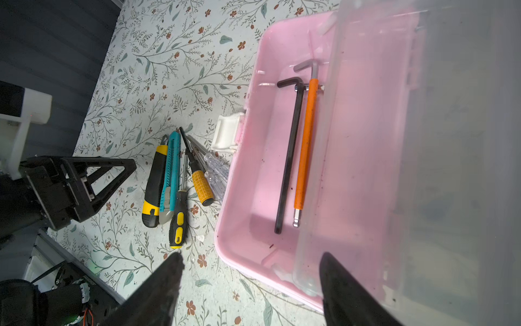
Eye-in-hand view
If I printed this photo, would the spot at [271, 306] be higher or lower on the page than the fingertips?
lower
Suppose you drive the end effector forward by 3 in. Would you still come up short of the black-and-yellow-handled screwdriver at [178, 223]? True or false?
true
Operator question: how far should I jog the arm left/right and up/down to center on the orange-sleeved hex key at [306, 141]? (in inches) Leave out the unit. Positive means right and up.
[+2.8, +0.1]
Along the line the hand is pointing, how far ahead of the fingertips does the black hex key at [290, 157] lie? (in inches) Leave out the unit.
6.1
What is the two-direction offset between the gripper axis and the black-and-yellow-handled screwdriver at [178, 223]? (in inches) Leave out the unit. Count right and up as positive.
[-4.4, -5.0]
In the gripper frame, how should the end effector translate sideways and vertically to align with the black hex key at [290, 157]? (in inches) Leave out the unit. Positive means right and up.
[+2.2, -0.8]
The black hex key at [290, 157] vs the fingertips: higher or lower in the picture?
higher
